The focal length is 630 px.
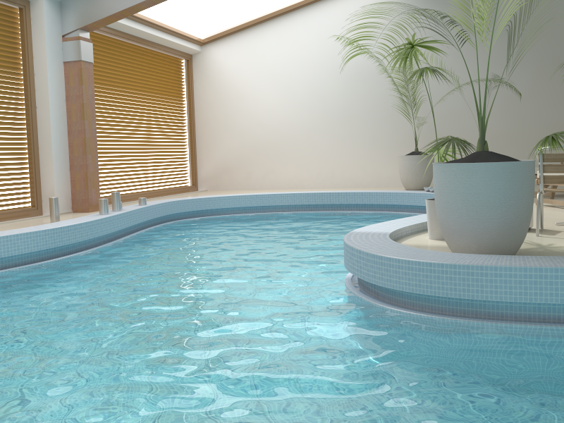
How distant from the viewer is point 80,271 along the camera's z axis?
5.67 meters

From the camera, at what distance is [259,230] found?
832cm

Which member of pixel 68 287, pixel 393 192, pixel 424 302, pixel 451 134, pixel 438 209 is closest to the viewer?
pixel 424 302

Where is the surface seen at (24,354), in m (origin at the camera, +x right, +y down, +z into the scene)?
(-1.36, 0.75, 3.27)

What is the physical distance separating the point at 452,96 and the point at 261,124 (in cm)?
395

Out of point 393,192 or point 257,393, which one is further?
point 393,192

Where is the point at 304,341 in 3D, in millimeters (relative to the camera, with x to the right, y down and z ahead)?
(122, 693, 3355)

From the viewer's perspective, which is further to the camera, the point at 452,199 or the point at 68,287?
the point at 68,287

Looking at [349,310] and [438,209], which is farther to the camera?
[438,209]

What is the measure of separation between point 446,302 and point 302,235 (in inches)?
158

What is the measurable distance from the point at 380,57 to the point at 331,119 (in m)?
1.57

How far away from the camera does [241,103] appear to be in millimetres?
13452

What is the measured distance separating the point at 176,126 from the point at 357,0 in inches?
182

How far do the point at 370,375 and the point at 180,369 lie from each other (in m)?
0.89

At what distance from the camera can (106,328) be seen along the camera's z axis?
3.74 metres

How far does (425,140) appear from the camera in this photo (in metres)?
12.4

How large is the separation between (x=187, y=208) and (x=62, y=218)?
232 cm

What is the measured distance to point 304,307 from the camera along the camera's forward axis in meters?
4.09

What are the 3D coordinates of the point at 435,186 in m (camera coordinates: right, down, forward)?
(1.04, -0.17, 4.29)

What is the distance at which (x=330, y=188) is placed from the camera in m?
13.1

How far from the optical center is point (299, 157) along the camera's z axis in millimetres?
13195

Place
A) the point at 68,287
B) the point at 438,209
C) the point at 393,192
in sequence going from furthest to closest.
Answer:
the point at 393,192 → the point at 68,287 → the point at 438,209

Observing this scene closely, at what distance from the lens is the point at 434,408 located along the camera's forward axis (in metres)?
2.44
